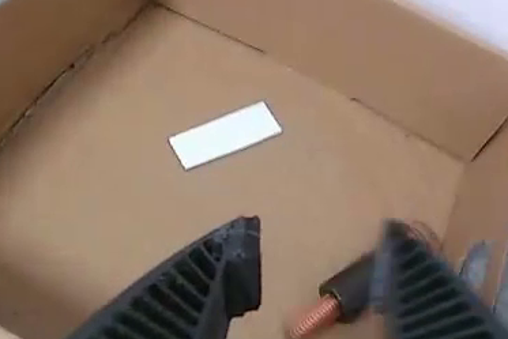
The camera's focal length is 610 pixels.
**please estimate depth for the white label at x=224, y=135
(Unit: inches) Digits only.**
10.9

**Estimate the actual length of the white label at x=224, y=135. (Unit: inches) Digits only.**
2.0

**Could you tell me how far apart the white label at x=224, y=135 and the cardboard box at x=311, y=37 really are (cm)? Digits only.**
6.1

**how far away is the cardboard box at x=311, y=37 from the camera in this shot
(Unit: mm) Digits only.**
287

